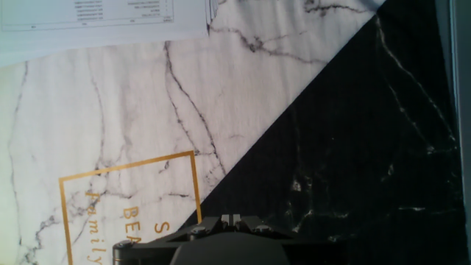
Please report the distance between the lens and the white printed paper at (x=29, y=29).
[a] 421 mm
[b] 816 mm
[a]
